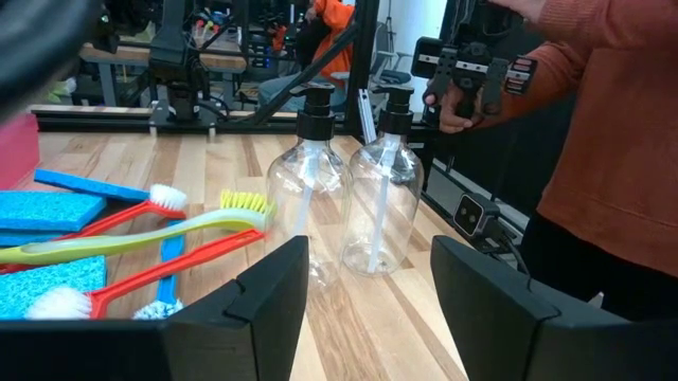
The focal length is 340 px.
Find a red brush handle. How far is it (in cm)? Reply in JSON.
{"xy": [229, 243], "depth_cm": 34.7}
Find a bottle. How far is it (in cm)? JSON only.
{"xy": [387, 169], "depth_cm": 30.8}
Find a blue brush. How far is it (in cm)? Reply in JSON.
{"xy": [61, 180], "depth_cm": 39.9}
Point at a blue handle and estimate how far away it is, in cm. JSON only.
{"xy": [173, 245], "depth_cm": 35.0}
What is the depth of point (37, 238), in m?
0.34
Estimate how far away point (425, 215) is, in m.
0.50
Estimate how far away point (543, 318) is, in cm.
5.9
